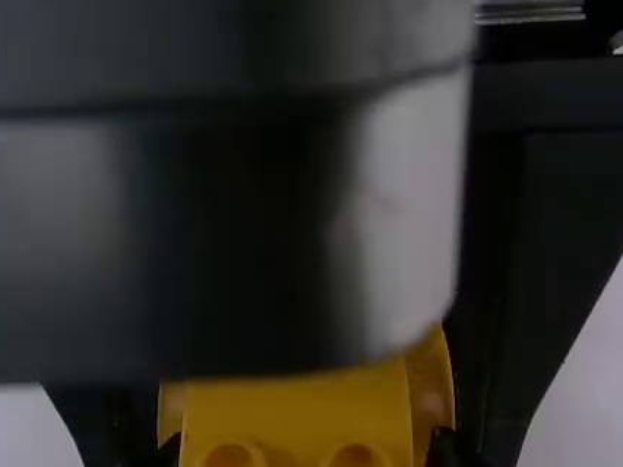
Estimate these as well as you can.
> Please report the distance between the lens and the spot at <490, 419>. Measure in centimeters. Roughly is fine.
9 cm
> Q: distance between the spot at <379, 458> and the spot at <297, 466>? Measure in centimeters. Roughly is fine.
1 cm
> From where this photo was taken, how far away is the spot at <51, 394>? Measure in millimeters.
92 mm
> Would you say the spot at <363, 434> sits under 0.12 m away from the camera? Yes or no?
Yes
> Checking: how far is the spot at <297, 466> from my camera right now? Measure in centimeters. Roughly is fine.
8 cm
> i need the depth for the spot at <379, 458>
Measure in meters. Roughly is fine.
0.08 m
